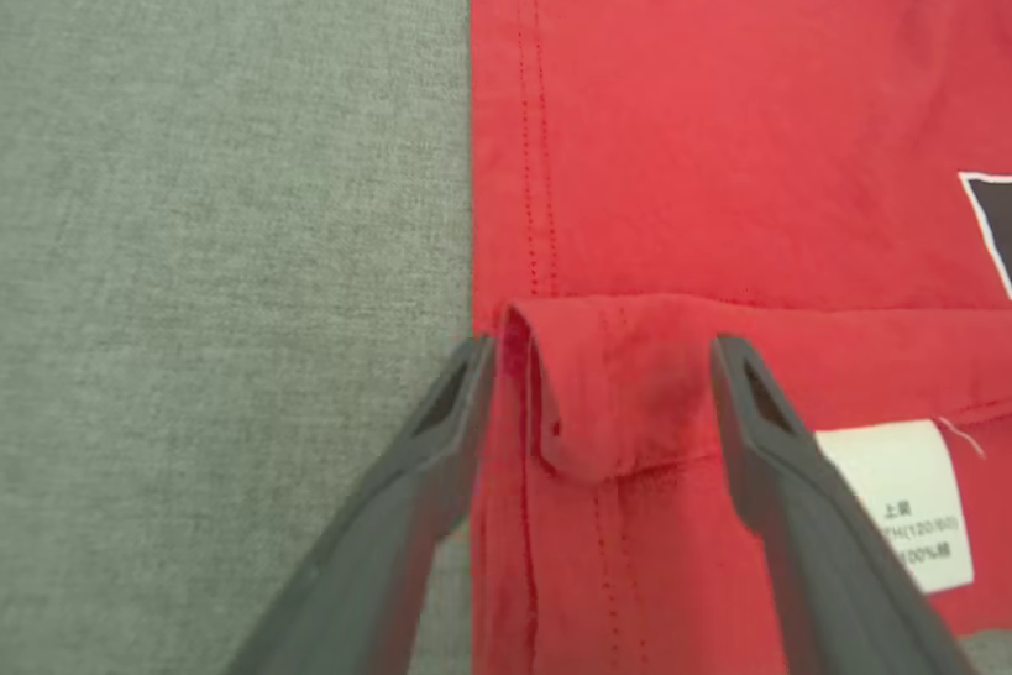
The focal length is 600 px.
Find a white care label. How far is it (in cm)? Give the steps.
Position in the image: (891, 458)
Endpoints: (871, 427), (973, 571)
Size in the image = sqrt((973 - 871)^2 + (571 - 427)^2) = 176 px
True size ≈ 3.2 cm
Distance from the camera = focal length * true size / size in the image = 600 * 3.2 / 176 = 10.9 cm
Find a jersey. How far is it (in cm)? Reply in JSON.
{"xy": [880, 161], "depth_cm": 16.0}
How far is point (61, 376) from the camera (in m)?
0.099
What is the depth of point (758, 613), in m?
0.105
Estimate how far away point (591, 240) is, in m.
0.129
